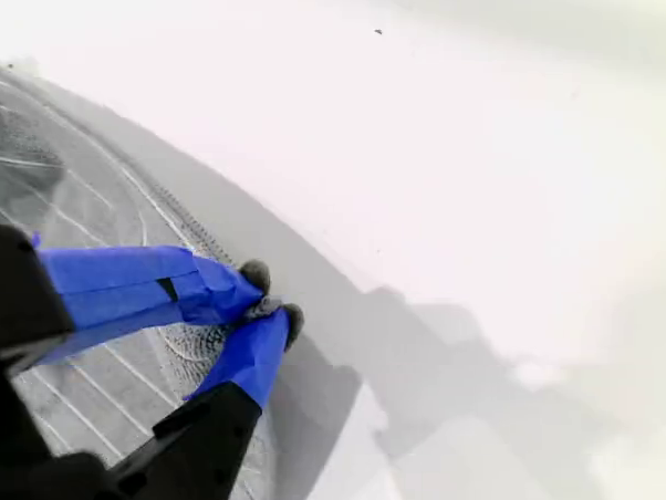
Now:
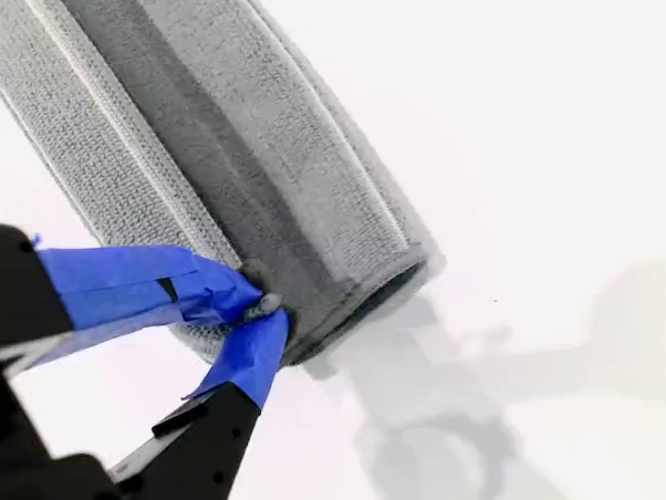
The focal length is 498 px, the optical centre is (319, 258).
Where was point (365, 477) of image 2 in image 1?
out of view
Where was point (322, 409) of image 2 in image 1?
out of view
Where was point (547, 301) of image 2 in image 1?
out of view
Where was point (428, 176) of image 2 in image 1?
out of view
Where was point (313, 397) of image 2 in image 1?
out of view
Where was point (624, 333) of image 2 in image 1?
out of view
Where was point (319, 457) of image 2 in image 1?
out of view
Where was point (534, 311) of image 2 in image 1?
out of view
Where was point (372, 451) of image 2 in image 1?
out of view
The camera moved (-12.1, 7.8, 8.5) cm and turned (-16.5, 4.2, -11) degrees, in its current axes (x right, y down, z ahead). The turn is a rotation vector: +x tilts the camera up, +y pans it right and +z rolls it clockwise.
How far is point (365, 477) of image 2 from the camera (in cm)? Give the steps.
Same point in image 1: out of view, so can't triangulate
Estimated depth: about 20.2 cm
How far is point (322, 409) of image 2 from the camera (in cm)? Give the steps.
Same point in image 1: out of view, so can't triangulate
Estimated depth: about 20.6 cm
